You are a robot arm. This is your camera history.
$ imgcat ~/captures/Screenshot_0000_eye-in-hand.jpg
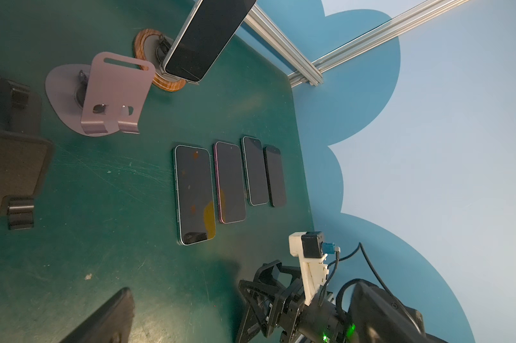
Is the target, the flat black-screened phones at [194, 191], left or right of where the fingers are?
Easy: left.

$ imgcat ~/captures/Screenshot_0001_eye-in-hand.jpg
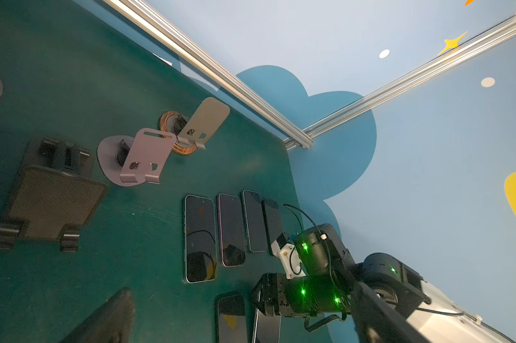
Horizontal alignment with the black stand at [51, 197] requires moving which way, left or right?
Left, as far as I can tell.

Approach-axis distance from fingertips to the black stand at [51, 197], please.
113 mm from the fingertips.

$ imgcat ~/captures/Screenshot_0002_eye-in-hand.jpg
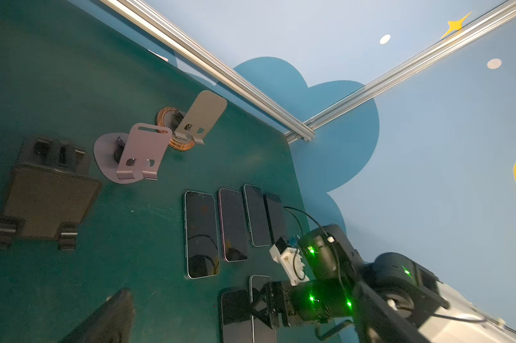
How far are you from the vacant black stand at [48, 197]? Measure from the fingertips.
About 216 mm straight-line.

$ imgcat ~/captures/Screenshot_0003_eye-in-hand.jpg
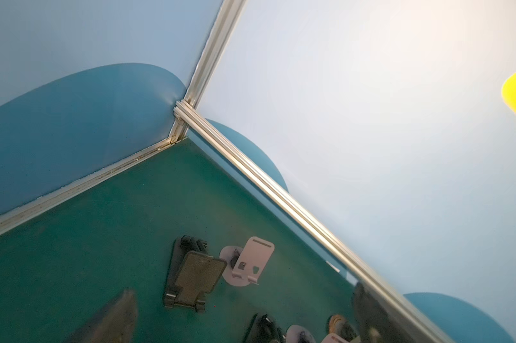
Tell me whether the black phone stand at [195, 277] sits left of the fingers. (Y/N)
Y

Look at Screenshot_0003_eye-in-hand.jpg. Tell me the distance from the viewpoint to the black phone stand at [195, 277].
Approximately 340 mm.

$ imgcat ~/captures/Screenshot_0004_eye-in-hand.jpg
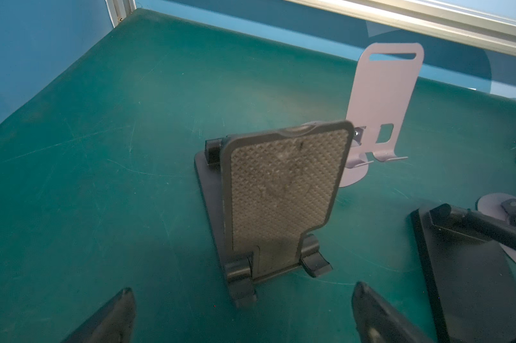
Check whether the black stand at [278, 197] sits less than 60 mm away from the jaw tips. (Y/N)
Y

